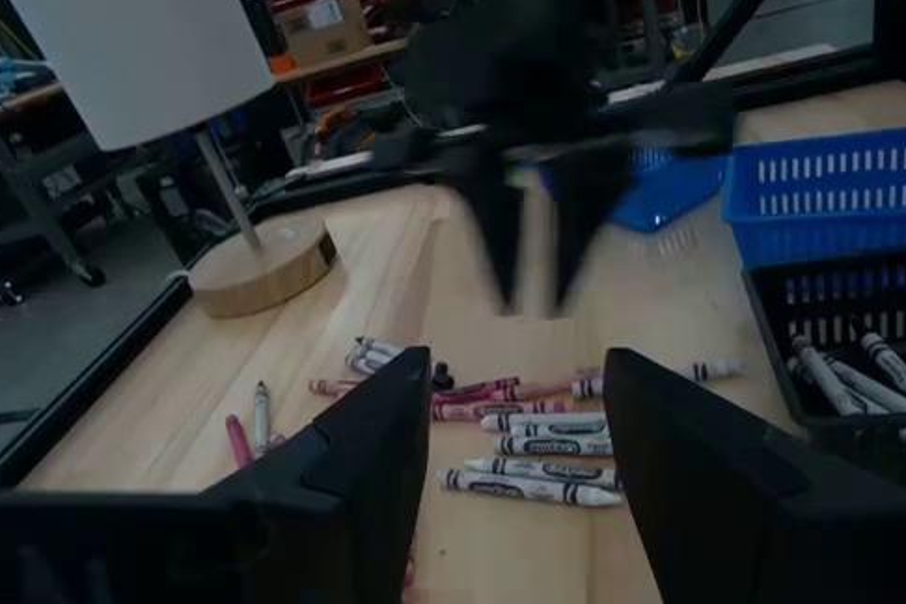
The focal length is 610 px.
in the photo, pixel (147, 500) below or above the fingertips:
below
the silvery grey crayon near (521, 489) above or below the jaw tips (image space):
below
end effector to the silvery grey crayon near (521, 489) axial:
138 mm
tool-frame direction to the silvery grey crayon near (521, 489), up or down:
down
